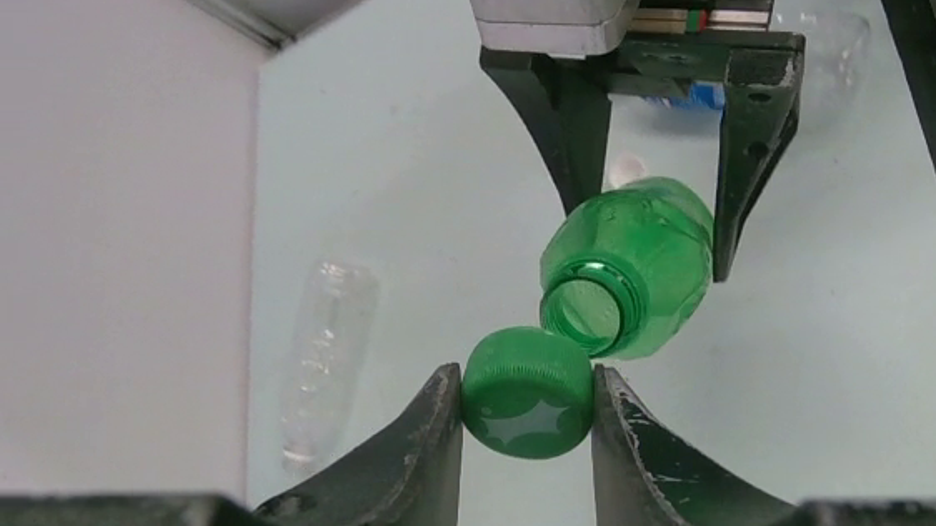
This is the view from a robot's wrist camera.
Would the green bottle seen at x=627, y=262 be on the left or right hand side of a person facing the camera head-on?
Left.
Reading the picture downward from its upper edge, which comes last, the green cap seen at x=527, y=380 or the green bottle seen at x=627, y=262?
The green cap.
